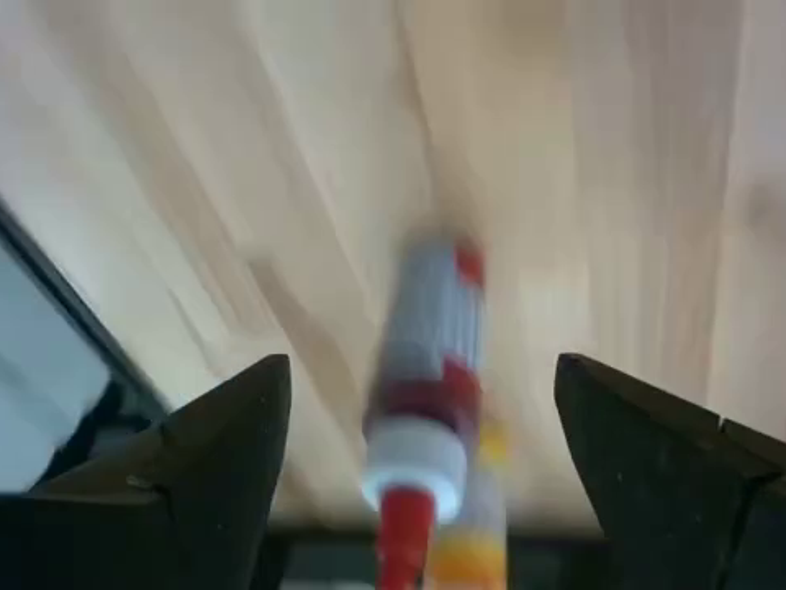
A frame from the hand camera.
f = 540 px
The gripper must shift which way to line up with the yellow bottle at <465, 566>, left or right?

From the hand's current position, the yellow bottle at <465, 566> is to the right.

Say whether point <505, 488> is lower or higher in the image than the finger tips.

Point <505, 488> is lower in the image.

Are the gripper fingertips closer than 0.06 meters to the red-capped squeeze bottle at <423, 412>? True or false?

True.

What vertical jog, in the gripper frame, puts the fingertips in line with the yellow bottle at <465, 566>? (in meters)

In the gripper's frame, the vertical correction needed to align with the yellow bottle at <465, 566> is 0.125 meters down.

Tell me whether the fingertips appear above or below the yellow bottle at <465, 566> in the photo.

The fingertips appear above the yellow bottle at <465, 566> in the photo.

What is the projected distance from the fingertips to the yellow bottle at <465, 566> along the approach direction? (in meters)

The axial distance from the jaws to the yellow bottle at <465, 566> is 0.070 meters.

